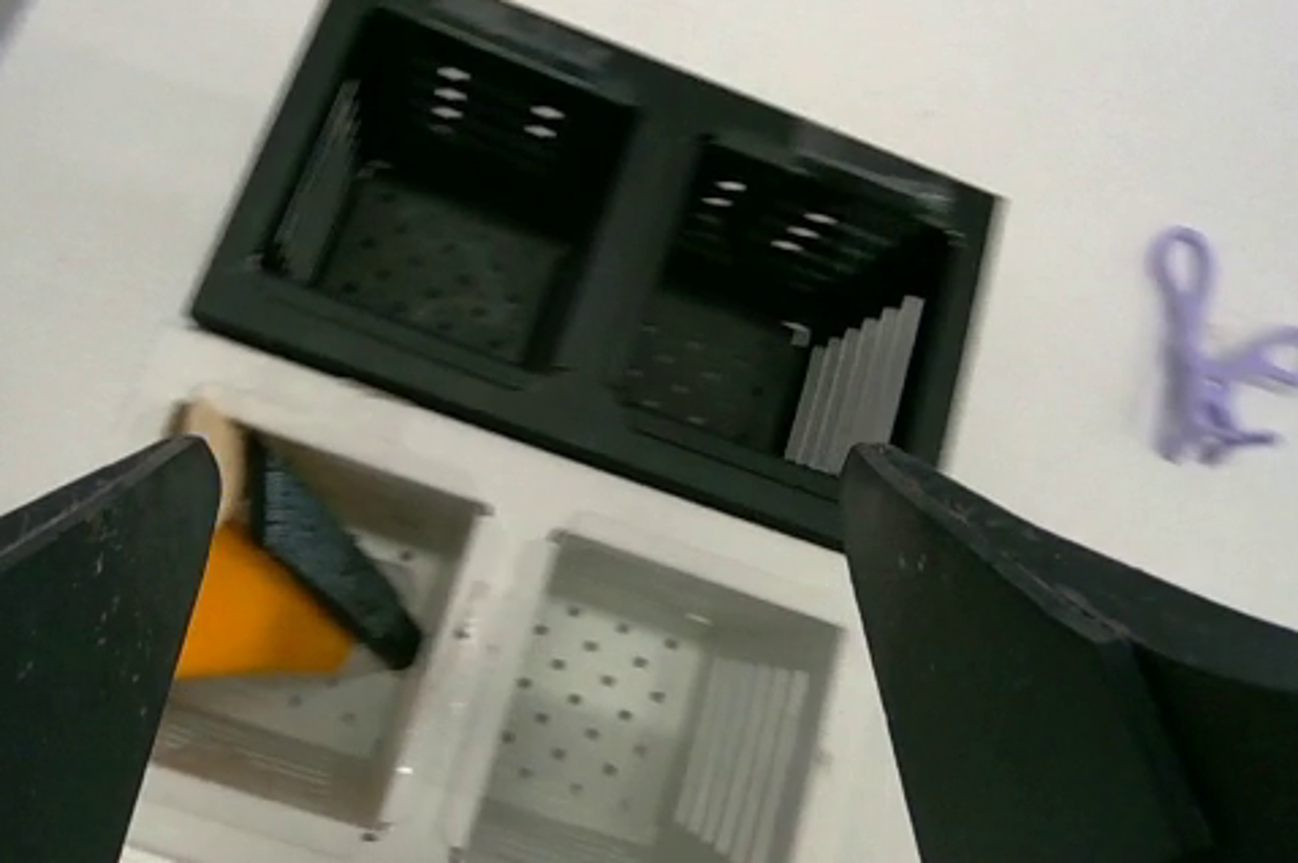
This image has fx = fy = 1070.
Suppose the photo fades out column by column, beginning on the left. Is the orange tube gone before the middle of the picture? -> yes
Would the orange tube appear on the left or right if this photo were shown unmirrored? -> left
